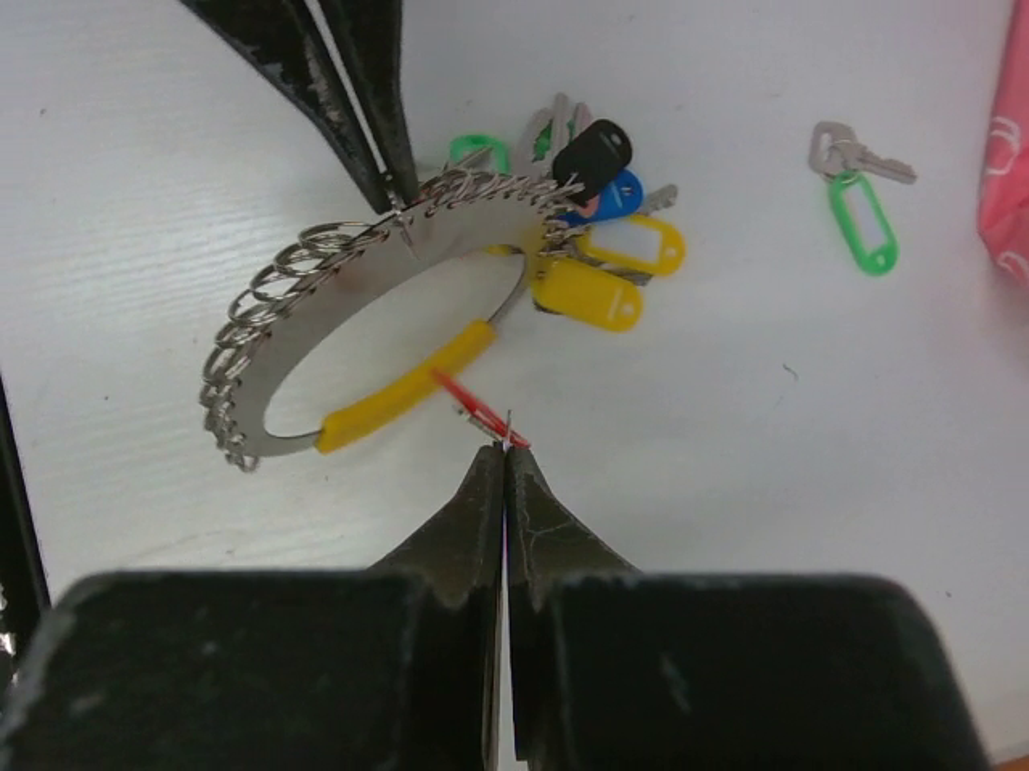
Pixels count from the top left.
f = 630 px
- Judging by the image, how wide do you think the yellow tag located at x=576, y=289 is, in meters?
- 0.022 m
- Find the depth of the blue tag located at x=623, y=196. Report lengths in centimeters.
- 25.5 cm
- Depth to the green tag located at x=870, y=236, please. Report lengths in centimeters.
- 27.5 cm
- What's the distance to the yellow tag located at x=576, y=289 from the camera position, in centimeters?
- 25.2 cm
